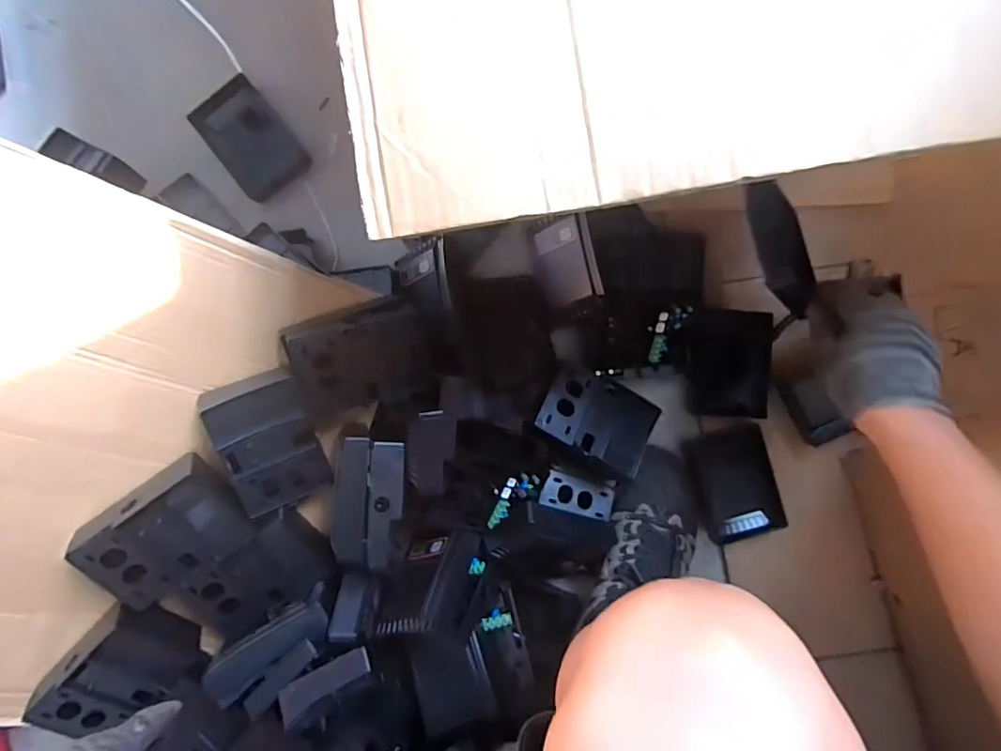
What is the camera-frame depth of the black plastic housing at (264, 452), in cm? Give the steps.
Edge pixels: (240, 380), (292, 505)
Physical span across the view ≈ 13.5 cm
Span in pixels = √((292 - 240)² + (505 - 380)²) = 135 px
Focal length ≈ 540 px
Distance from the camera = focal length · physical span / span in pixels = 540 · 13.5 / 135 = 54.0 cm
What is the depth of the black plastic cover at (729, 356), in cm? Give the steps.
Edge pixels: (729, 309), (729, 417)
Physical span across the view ≈ 12.8 cm
Span in pixels = 417 - 309 = 108 px
Distance from the camera = focal length · physical span / span in pixels = 540 · 12.8 / 108 = 64.0 cm
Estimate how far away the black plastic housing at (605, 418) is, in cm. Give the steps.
Edge pixels: (545, 397), (646, 448)
Physical span across the view ≈ 12.2 cm
Span in pixels = √((646 - 545)² + (448 - 397)²) = 113 px
Distance from the camera = focal length · physical span / span in pixels = 540 · 12.2 / 113 = 58.3 cm
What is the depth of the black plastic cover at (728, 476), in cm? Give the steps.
Edge pixels: (718, 429), (748, 538)
Physical span across the view ≈ 13.3 cm
Span in pixels = √((748 - 718)² + (538 - 429)²) = 113 px
Distance from the camera = focal length · physical span / span in pixels = 540 · 13.3 / 113 = 63.6 cm
